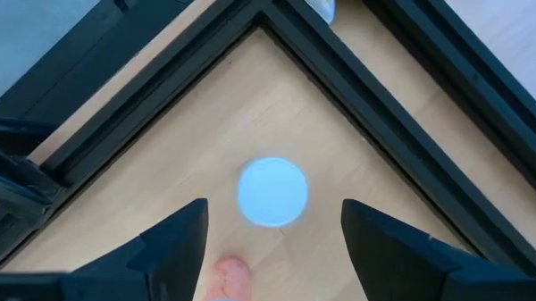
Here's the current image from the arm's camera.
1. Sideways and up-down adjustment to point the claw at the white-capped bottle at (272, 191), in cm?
Left 0.4 cm and up 0.8 cm.
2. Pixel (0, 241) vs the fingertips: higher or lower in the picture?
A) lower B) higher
A
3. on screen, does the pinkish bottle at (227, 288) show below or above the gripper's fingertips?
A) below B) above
A
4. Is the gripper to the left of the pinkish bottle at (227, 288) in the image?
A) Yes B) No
B
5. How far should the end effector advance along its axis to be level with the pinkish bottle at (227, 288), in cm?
2.2 cm.
